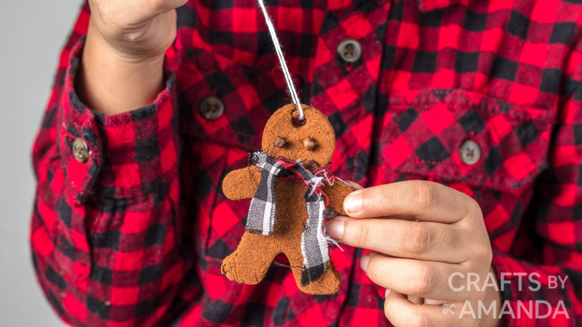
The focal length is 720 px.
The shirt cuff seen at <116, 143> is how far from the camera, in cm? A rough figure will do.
About 38 cm

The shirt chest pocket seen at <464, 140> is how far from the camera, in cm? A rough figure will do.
About 42 cm

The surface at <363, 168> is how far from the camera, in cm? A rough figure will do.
About 41 cm

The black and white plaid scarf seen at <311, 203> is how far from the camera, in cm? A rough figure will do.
About 32 cm

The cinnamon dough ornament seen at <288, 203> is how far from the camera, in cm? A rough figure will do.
About 33 cm

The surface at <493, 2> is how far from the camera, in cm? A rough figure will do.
About 42 cm

